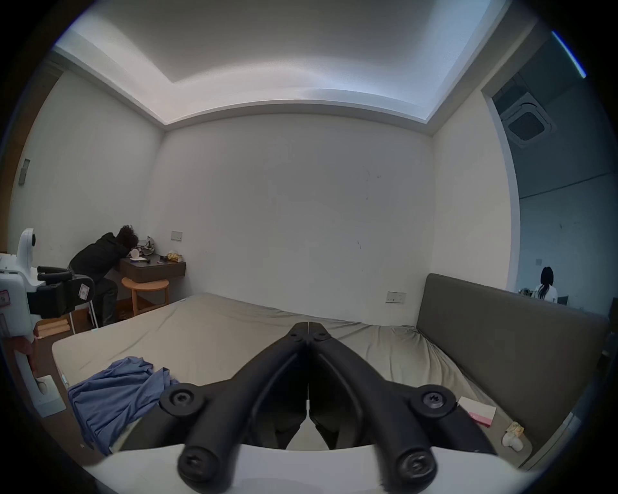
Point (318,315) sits 145.4 cm from the camera.
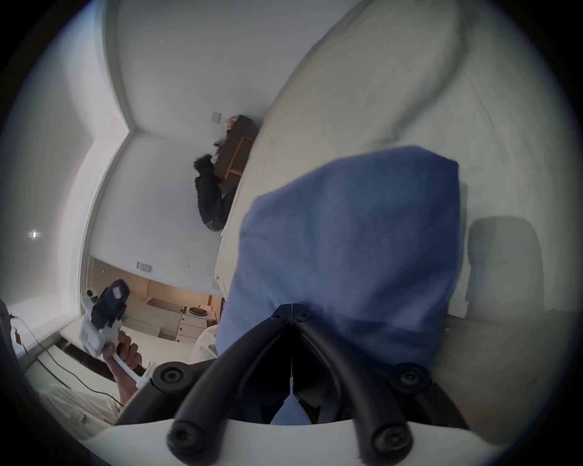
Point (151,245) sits 173.6 cm from the camera.
